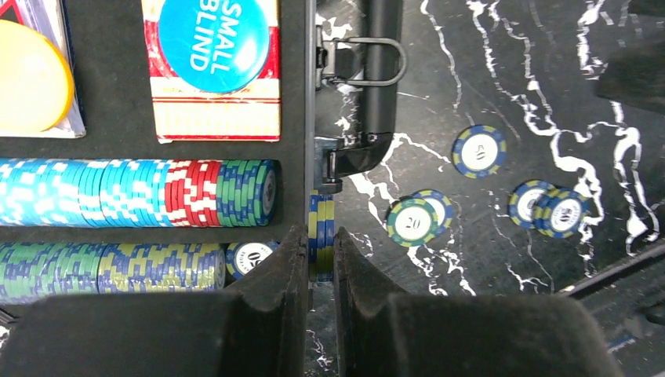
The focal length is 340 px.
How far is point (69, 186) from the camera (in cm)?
17.6
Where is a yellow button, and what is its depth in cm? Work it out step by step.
Pixel: (35, 74)
Edges: (37, 32), (37, 131)
Apparent span = 131 − 32 = 99 px
True span ≈ 4.5 cm
Distance from the camera = focal length × true span ÷ apparent span = 340 × 4.5 ÷ 99 = 15.5 cm
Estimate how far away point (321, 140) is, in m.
0.20
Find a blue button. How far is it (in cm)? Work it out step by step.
Pixel: (213, 31)
Edges: (161, 46), (268, 46)
Apparent span = 268 − 161 = 107 px
True span ≈ 4.9 cm
Distance from the camera = focal length × true span ÷ apparent span = 340 × 4.9 ÷ 107 = 15.6 cm
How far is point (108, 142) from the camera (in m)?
0.19
